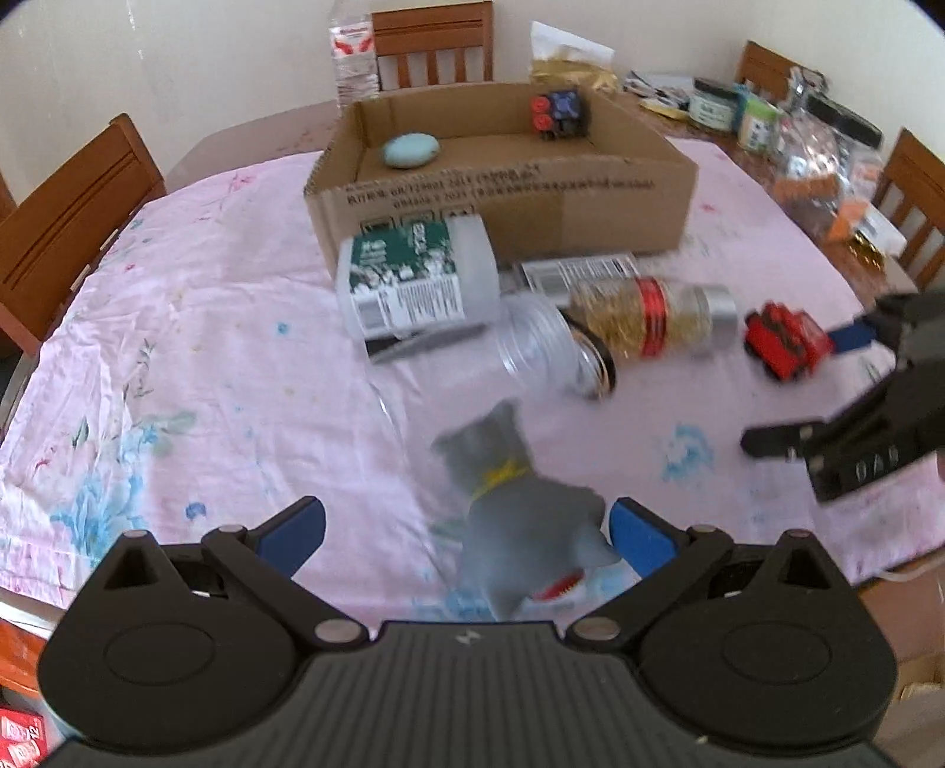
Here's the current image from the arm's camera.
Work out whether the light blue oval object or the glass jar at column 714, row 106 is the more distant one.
the glass jar

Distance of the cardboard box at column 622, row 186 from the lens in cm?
The camera is 24.0 cm from the cardboard box at column 622, row 186.

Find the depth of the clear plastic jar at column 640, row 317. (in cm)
20.5 cm from the camera.

